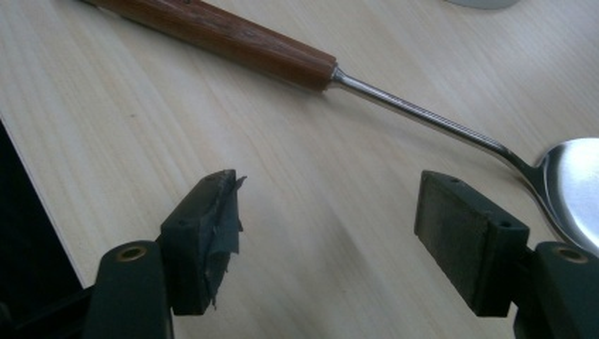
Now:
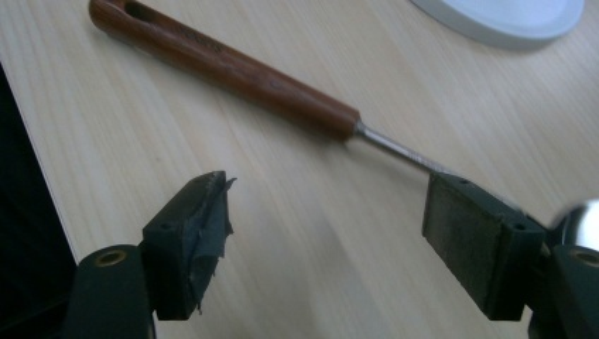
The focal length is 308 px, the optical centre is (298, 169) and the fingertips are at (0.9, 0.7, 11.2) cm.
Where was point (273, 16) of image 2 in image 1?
out of view
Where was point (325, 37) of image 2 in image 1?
out of view
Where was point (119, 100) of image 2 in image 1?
[87, 61]
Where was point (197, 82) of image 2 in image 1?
[168, 40]
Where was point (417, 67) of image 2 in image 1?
[390, 23]
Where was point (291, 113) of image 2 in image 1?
[267, 65]
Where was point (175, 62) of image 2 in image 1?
[144, 19]
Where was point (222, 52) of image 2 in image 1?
[190, 4]
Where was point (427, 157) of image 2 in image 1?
[406, 103]
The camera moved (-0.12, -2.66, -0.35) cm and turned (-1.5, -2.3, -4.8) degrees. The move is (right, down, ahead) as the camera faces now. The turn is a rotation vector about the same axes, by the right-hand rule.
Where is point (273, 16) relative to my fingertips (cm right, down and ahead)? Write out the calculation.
In image 1: out of view, so can't triangulate
Depth ≈ 17.0 cm
Right of the camera = (x − centre x) × depth ÷ focal length = (273 − 298) × 17.0 ÷ 308 = -1.4 cm
Down from the camera = (y − centre y) × depth ÷ focal length = (16 − 169) × 17.0 ÷ 308 = -8.4 cm
From the fingertips = (right, down, depth) − fingertips = (-1.4, -8.4, 17.0) − (0.9, 0.7, 11.2) = (-2.3, -9.1, 5.8) cm
Between the fingers? no
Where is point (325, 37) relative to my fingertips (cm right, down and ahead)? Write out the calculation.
In image 1: out of view, so can't triangulate
Depth ≈ 17.6 cm
Right of the camera = (x − centre x) × depth ÷ focal length = (325 − 298) × 17.6 ÷ 308 = 1.5 cm
Down from the camera = (y − centre y) × depth ÷ focal length = (37 − 169) × 17.6 ÷ 308 = -7.5 cm
From the fingertips = (right, down, depth) − fingertips = (1.5, -7.5, 17.6) − (0.9, 0.7, 11.2) = (0.6, -8.2, 6.4) cm
Between the fingers? no
